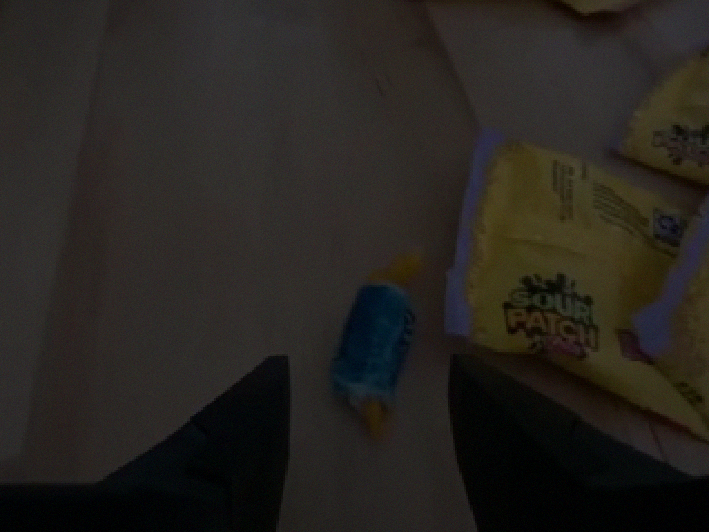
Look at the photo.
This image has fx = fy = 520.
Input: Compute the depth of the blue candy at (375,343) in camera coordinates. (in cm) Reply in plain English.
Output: Maybe 12.0cm.
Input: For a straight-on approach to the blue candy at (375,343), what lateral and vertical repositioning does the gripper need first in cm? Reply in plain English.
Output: Shift 0.5cm to the right and 0.1cm up.
